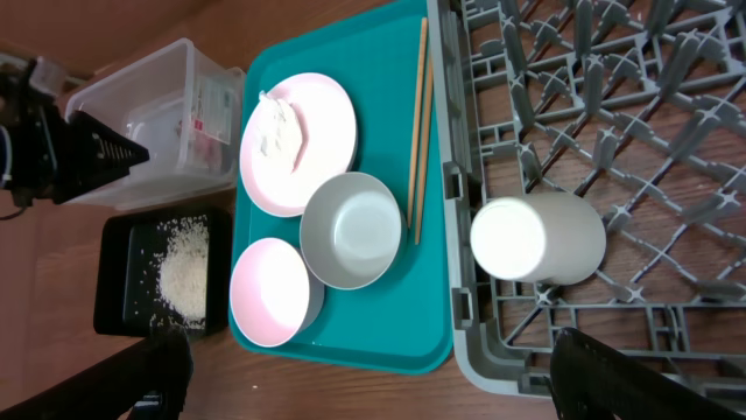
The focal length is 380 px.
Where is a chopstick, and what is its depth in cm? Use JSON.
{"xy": [417, 109], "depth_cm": 41.4}
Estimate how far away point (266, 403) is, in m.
0.465
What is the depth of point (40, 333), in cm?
76.6
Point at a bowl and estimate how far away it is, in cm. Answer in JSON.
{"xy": [353, 232], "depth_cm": 43.2}
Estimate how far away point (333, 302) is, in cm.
43.6
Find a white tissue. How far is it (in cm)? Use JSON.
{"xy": [281, 134], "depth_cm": 49.7}
